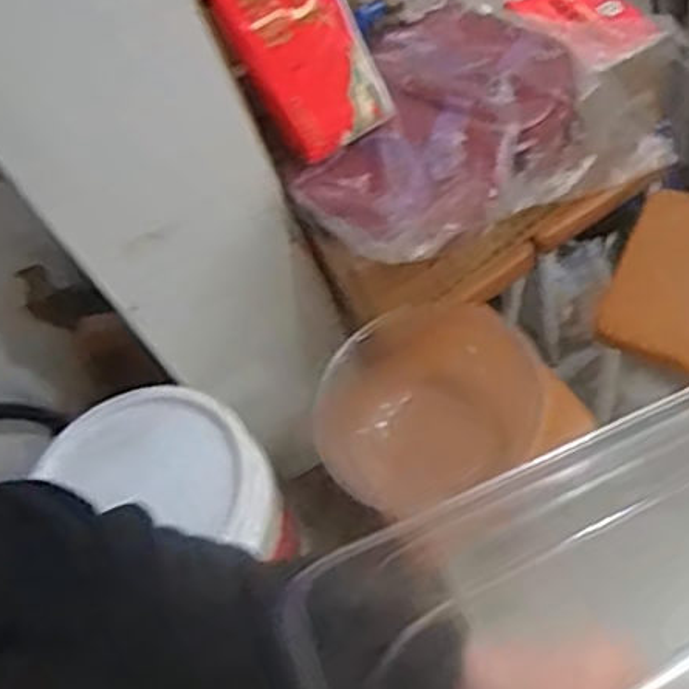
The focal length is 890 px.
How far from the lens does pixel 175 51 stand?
0.986m

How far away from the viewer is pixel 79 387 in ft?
4.508

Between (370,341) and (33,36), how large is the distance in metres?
0.542

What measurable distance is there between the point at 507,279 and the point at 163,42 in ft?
2.099

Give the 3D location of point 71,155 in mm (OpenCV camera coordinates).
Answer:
(-303, -223, 1071)

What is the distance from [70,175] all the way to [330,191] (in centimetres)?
30.2

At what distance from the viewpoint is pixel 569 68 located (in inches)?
46.31

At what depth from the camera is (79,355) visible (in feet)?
4.417

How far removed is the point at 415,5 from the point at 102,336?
64.2 centimetres

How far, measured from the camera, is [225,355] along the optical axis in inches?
51.64

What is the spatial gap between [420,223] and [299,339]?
13.48 inches

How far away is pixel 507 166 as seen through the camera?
3.760 feet

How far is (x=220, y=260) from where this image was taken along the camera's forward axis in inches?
47.14

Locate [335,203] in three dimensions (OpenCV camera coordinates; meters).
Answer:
(-0.008, -0.186, 1.152)

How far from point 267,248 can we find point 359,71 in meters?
0.270

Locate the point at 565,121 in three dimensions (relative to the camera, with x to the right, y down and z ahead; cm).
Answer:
(30.3, -30.6, 115.5)

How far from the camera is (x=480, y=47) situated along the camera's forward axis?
1.237 m

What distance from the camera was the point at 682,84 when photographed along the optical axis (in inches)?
53.75
